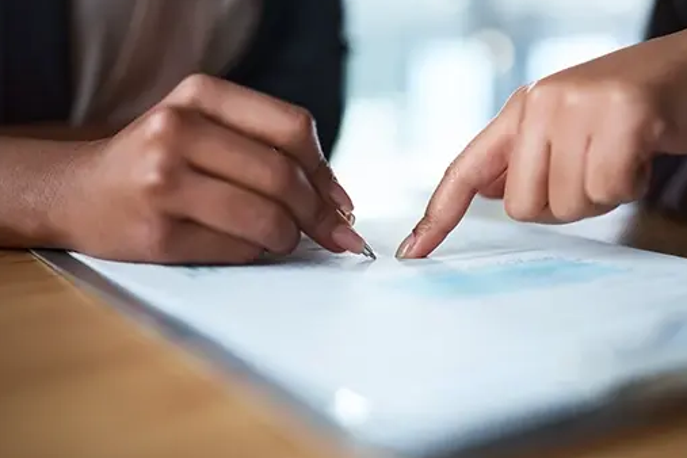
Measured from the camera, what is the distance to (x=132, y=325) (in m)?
0.36

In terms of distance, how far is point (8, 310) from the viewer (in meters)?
0.40

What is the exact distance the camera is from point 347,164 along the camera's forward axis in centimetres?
238

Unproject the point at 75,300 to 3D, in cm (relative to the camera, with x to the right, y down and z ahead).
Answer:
(-13, 3, 41)

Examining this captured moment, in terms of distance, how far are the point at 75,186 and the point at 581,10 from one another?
111 inches

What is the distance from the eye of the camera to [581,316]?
317 millimetres

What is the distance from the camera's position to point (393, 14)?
10.8ft

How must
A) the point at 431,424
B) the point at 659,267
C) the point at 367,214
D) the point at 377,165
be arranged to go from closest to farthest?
the point at 431,424 → the point at 659,267 → the point at 367,214 → the point at 377,165

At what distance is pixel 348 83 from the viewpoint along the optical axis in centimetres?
112

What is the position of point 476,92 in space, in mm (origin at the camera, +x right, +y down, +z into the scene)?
(510, -523, 3258)

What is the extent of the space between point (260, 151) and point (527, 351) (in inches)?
9.1

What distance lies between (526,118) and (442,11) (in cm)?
293

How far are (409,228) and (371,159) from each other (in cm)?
258

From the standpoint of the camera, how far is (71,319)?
380 mm

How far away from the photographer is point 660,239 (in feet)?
1.89

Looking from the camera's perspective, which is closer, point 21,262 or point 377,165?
point 21,262

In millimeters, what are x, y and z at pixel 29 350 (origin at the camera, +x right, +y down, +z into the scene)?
(-120, 46, 332)

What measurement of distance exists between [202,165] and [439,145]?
2.86m

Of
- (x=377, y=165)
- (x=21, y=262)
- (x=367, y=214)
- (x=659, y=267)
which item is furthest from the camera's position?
(x=377, y=165)

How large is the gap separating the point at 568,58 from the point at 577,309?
283cm

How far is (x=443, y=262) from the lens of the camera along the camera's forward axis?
458 mm

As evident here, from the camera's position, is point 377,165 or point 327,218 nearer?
point 327,218

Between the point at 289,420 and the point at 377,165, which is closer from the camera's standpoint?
the point at 289,420
